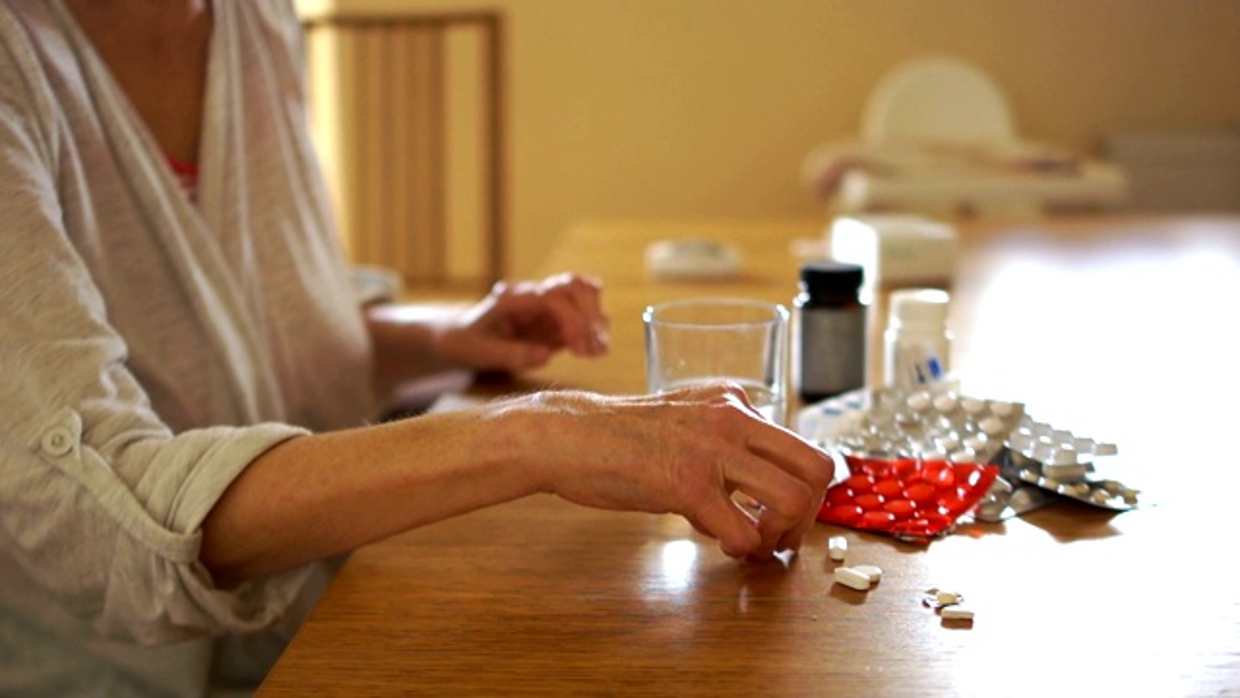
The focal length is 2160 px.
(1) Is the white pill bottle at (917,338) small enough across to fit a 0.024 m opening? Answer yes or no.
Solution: no
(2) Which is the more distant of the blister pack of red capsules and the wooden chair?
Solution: the wooden chair
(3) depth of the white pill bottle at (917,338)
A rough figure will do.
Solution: about 1.4 m
